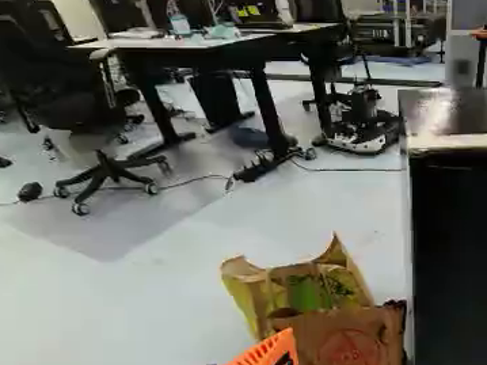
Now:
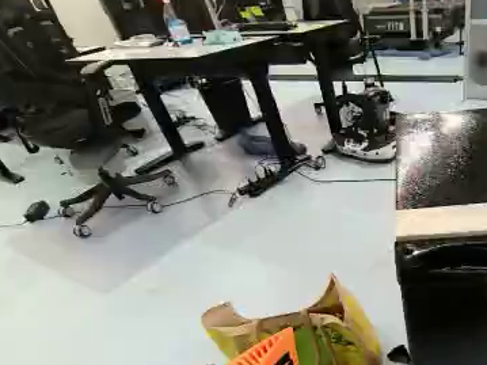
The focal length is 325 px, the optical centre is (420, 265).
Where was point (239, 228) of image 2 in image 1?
[237, 208]
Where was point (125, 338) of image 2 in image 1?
[134, 299]
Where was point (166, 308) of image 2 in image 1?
[171, 275]
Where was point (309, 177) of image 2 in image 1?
[301, 165]
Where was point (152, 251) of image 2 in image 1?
[152, 228]
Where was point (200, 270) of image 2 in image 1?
[201, 243]
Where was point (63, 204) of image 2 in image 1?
[58, 184]
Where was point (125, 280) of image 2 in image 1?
[128, 251]
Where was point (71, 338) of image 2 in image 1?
[79, 300]
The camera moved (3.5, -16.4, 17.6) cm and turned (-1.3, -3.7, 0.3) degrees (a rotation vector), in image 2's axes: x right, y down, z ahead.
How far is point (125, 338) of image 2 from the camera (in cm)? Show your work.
Match in image 1: (134, 299)
Lens distortion: small
Without the rotation = (134, 299) rotated by (1.3, 3.7, -0.3) degrees = (170, 291)
Disparity in y = 291 − 338 = -47 px
Pixels from centre = 291 − 265 = 26 px
Depth = (focal length × move down − pixels from centre × move ahead) / disparity = (325 × (-16.4) − 26 × 17.6) / (-47) = (-5330 − 457.6) / (-47) = -5787.6 / (-47) = 123.1 cm
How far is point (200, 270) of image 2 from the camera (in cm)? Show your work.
Match in image 1: (201, 243)
Lens distortion: small
Without the rotation = (201, 243) rotated by (1.3, 3.7, -0.3) degrees = (230, 238)
Disparity in y = 238 − 270 = -32 px
Pixels from centre = 238 − 265 = -27 px
Depth = (focal length × move down − pixels from centre × move ahead) / disparity = (325 × (-16.4) − (-27) × 17.6) / (-32) = (-5330 − (-475.2)) / (-32) = -4854.8 / (-32) = 151.7 cm
